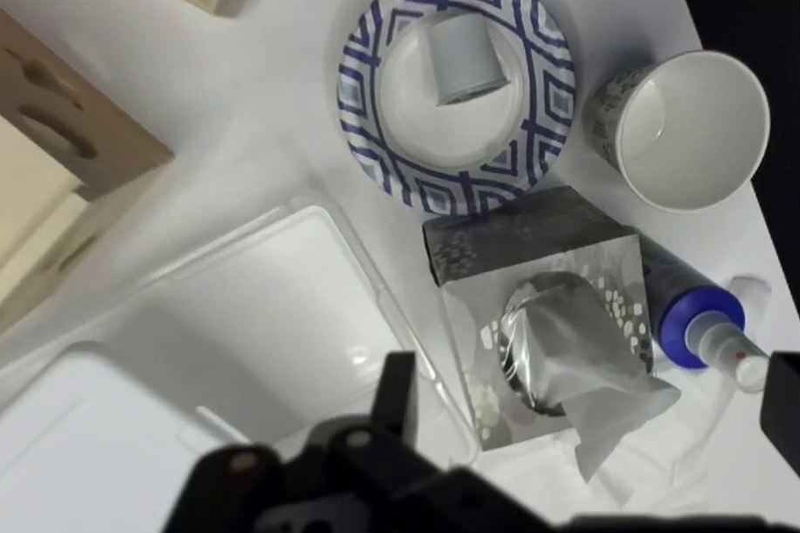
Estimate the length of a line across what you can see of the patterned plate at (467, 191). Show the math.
True size ≈ 14.7 cm
Edge pixels: (338, 99), (574, 99)
Size in the image = 574 − 338 = 236 px
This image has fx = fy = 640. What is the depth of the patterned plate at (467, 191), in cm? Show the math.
Distance from the camera = focal length × true size / size in the image = 640 × 14.7 / 236 = 39.9 cm
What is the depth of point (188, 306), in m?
0.459
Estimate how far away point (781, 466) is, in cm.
59.9
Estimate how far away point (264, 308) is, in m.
0.467
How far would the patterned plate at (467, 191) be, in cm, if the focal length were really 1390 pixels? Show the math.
Distance from the camera = focal length × true size / size in the image = 1390 × 14.7 / 236 = 86.6 cm
